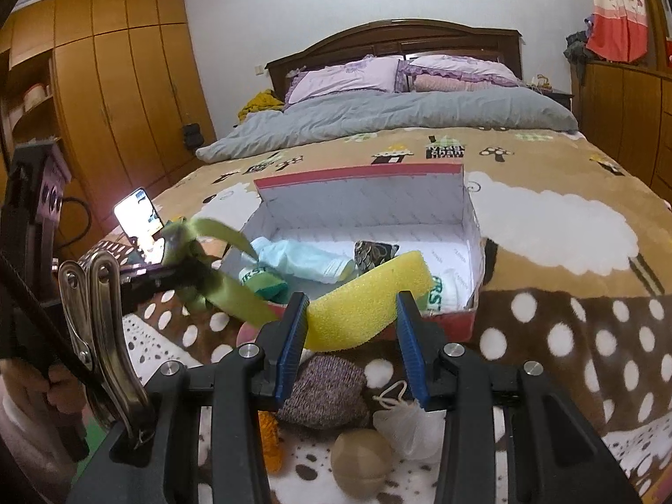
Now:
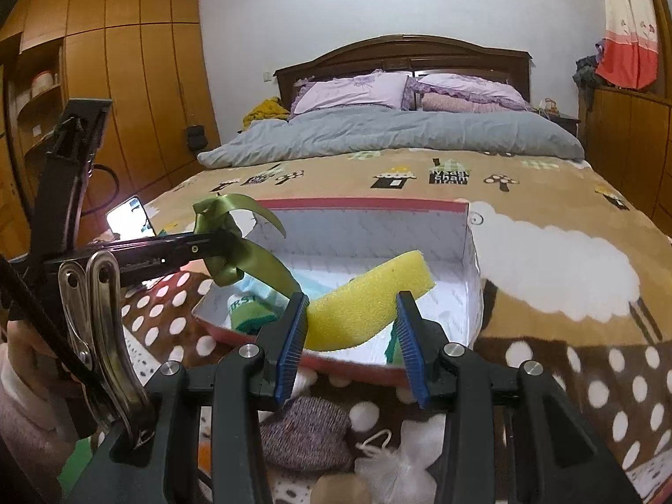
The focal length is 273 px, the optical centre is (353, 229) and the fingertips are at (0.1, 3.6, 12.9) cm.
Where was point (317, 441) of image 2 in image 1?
[334, 397]
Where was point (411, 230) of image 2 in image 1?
[411, 195]
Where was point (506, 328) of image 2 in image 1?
[509, 281]
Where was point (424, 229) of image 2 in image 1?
[424, 193]
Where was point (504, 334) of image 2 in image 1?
[507, 286]
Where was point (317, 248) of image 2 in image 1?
[321, 220]
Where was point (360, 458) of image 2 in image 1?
[378, 411]
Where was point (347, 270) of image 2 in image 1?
[352, 239]
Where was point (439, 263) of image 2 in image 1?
[440, 226]
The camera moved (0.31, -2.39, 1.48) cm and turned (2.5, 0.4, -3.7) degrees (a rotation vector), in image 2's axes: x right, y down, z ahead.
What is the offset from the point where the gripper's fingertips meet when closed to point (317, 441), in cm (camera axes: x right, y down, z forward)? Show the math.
Match in image 1: (334, 397)
Lens distortion: too large to triangulate
Depth by eye ≈ 14.7 cm
Right of the camera ≈ -2.6 cm
Down from the camera ≈ 14.9 cm
From the fingertips = (right, down, depth) - fingertips = (-2.6, 14.9, 14.7) - (0.1, 3.6, 12.9) = (-2.7, 11.3, 1.8) cm
Between the fingers? no
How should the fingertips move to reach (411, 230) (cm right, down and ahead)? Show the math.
Match in image 1: (411, 195)
Lens distortion: too large to triangulate
Depth by eye ≈ 30.3 cm
Right of the camera = (x - centre x) * depth / focal length = (411 - 353) * 30.3 / 273 = 6.4 cm
Down from the camera = (y - centre y) * depth / focal length = (230 - 229) * 30.3 / 273 = 0.1 cm
From the fingertips = (right, down, depth) - fingertips = (6.4, 0.1, 30.3) - (0.1, 3.6, 12.9) = (6.3, -3.5, 17.4) cm
Between the fingers? no
